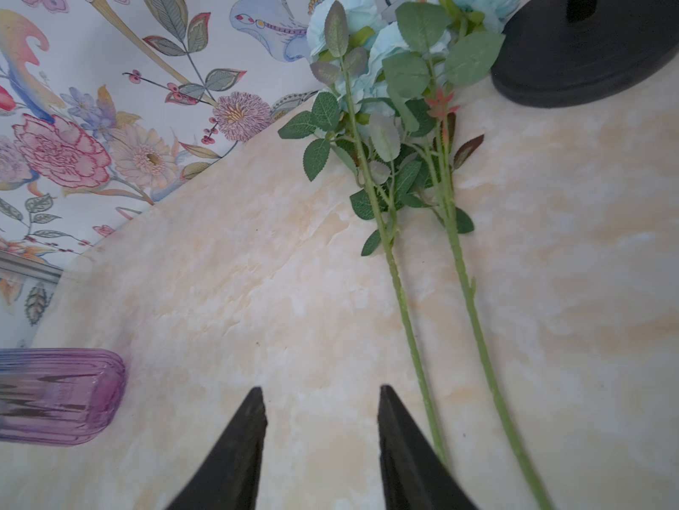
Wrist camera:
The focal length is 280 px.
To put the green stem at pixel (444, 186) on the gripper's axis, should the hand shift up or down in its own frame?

up

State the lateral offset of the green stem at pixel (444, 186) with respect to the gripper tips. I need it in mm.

right by 91 mm

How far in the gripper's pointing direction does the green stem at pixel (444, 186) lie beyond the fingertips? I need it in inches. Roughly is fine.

approx. 6 in

